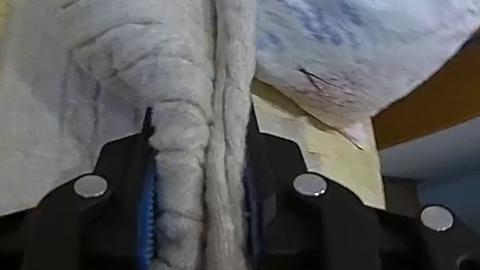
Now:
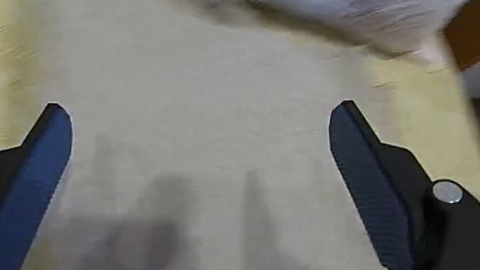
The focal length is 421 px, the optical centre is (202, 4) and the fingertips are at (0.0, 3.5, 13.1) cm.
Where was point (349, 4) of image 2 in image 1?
[305, 82]
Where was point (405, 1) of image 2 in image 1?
[350, 88]
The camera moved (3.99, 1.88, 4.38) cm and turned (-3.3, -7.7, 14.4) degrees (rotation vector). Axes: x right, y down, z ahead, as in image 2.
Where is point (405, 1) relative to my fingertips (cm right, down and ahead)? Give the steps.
Same point in image 1: (350, 88)
Lens distortion: too large to triangulate
Estimated depth ≈ 33.0 cm
Right of the camera ≈ 17.4 cm
Down from the camera ≈ -0.3 cm
Offset = (right, down, depth) − fingertips = (17.4, -0.3, 33.0) − (0.0, 3.5, 13.1) = (17.4, -3.8, 19.9) cm
Would the fingertips close on that exact spot? no
